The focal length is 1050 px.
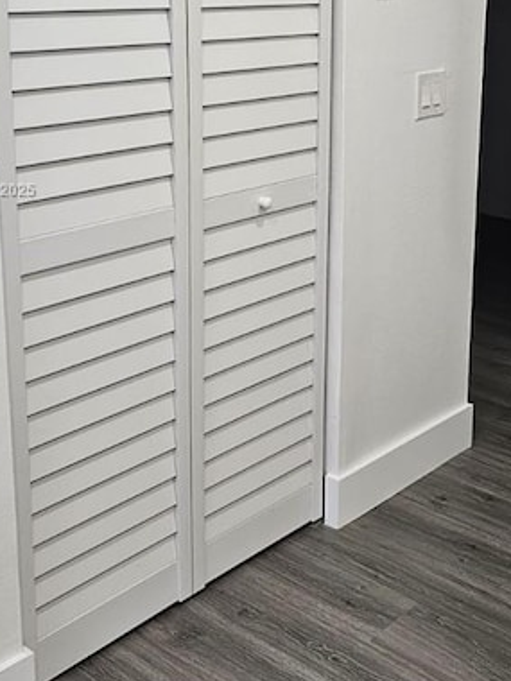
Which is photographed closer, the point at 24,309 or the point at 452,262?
the point at 24,309

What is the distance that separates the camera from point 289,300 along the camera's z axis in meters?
2.61

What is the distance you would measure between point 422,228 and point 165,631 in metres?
1.21

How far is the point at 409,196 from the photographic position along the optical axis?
9.17ft

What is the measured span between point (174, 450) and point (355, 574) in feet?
1.95

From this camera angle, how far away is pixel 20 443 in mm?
2112

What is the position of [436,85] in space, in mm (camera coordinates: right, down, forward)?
(485, -686, 2753)

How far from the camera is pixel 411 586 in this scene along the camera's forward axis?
8.62 ft

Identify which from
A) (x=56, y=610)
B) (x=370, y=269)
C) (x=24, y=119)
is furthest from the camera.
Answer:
(x=370, y=269)

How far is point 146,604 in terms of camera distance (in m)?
2.49

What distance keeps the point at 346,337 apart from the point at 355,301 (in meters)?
0.09

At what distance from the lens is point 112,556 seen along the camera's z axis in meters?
2.38

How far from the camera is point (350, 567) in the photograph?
107 inches

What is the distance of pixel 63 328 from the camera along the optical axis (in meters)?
2.12

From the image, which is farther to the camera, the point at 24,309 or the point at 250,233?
the point at 250,233

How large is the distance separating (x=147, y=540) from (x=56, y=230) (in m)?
0.77

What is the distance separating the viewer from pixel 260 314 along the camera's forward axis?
2.54 meters

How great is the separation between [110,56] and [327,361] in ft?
3.49

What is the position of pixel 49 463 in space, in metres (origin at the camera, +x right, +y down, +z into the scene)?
(-0.40, 0.23, 2.18)

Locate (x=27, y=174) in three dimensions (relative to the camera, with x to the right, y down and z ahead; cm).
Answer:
(-42, -31, 197)

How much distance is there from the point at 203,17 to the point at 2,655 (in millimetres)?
1315

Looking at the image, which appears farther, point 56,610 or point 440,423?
point 440,423

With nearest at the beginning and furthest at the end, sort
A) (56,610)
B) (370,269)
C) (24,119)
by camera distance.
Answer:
(24,119) < (56,610) < (370,269)
